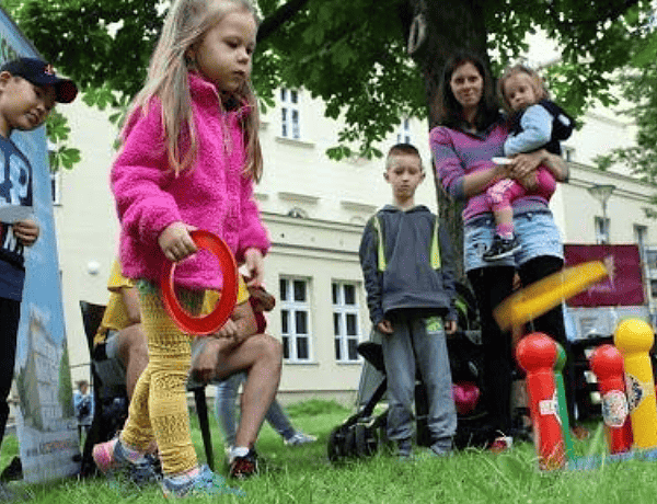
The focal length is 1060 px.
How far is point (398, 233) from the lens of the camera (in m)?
5.21

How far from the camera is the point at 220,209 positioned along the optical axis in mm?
3471

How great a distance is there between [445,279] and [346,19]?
4.77 metres

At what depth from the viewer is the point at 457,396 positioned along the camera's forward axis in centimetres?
569

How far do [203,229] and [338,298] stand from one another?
2494 centimetres

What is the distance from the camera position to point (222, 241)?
3.14 m

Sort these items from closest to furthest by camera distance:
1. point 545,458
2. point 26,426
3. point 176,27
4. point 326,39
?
point 545,458
point 176,27
point 26,426
point 326,39

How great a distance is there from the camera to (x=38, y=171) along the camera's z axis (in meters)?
5.09

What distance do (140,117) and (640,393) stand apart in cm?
181

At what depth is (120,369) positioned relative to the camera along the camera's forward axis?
496cm

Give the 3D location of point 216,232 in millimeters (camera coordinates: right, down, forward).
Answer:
(-366, -62, 3443)

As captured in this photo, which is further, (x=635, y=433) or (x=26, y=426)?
(x=26, y=426)

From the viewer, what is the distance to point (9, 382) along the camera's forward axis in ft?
12.5

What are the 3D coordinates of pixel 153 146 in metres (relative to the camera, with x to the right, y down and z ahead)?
(-0.55, -0.33, 3.34)

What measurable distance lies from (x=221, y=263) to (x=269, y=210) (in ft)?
79.1

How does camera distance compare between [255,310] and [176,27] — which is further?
[255,310]

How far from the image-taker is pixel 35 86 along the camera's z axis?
397cm

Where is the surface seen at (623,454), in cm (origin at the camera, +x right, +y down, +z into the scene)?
(90, 62, 322)

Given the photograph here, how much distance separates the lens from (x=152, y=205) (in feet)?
10.3

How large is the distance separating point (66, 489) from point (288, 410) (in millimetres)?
17514

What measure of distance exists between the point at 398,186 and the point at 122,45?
5960 millimetres

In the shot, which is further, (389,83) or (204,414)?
(389,83)

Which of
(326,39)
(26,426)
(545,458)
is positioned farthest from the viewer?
(326,39)
